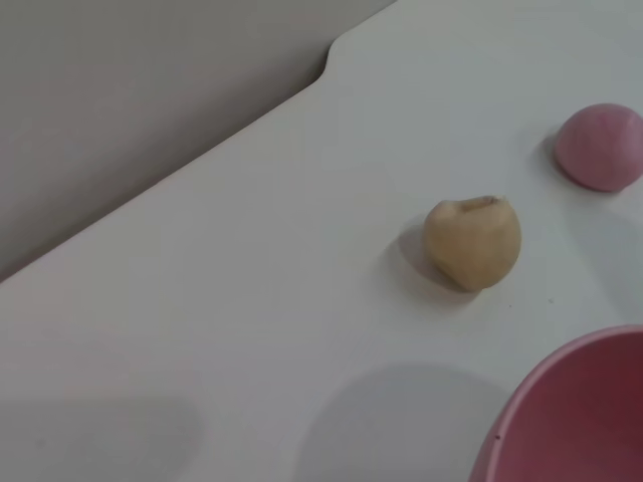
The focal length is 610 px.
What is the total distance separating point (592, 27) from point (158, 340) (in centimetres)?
48.7

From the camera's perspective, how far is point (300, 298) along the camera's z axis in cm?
35.6

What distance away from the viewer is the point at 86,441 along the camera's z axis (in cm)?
29.3

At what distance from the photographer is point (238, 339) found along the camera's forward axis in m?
0.335

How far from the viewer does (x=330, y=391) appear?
12.82 inches

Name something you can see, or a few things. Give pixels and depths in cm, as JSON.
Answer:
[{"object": "beige ball", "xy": [472, 242], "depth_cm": 34.6}]

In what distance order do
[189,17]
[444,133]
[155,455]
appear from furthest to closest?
[444,133] > [189,17] > [155,455]

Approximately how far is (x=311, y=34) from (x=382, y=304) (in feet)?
0.749

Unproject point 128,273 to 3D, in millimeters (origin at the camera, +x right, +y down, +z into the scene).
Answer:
(-106, 17, 349)

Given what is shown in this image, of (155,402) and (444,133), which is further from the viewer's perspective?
(444,133)

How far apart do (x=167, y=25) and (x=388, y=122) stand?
17.9 cm

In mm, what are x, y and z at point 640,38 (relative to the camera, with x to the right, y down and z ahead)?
(302, -190, 572)

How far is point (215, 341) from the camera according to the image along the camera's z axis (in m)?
0.332

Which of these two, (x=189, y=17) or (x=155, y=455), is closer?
(x=155, y=455)

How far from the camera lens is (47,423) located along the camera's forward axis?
29.5 centimetres

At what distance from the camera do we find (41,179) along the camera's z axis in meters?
0.342

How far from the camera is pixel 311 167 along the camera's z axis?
41.8 cm

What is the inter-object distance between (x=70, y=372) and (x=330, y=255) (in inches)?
6.24
